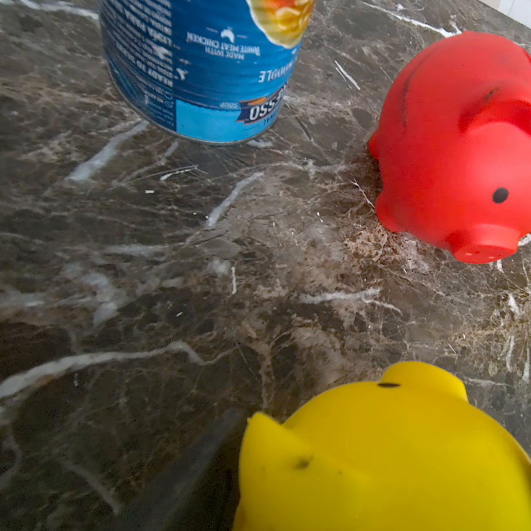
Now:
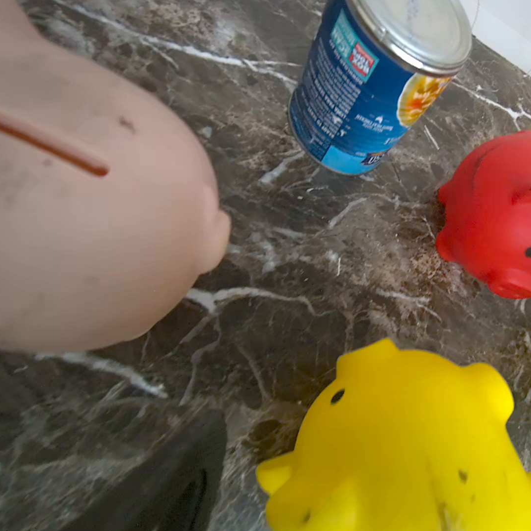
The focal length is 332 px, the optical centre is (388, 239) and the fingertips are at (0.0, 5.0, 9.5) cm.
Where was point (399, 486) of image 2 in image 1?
out of view
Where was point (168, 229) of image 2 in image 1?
out of view
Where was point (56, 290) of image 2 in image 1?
out of view
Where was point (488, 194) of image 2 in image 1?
[428, 126]
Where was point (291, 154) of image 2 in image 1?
[123, 129]
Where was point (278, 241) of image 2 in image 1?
[118, 268]
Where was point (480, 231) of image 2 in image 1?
[428, 182]
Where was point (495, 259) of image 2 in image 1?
[454, 215]
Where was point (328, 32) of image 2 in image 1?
out of view
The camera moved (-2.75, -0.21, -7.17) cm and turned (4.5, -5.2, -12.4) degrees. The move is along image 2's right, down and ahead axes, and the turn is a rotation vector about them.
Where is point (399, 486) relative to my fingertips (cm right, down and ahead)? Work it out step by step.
Match in image 1: out of view, so can't triangulate
Depth ≈ 11.9 cm
Right of the camera ≈ 0.4 cm
Down from the camera ≈ 8.3 cm
Offset = (right, down, depth) - fingertips = (0.4, 8.3, 11.9) - (0.0, 5.0, 9.5) = (0.4, 3.3, 2.4) cm
Between the fingers? no
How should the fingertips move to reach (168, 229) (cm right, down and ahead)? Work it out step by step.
Match in image 1: out of view, so can't triangulate
Depth ≈ 11.1 cm
Right of the camera = (x - centre x) × depth / focal length = (168 - 388) × 11.1 / 332 = -7.4 cm
Down from the camera = (y - centre y) × depth / focal length = (229 - 239) × 11.1 / 332 = -0.3 cm
Offset = (right, down, depth) - fingertips = (-7.4, -0.3, 11.1) - (0.0, 5.0, 9.5) = (-7.4, -5.3, 1.6) cm
Between the fingers? no
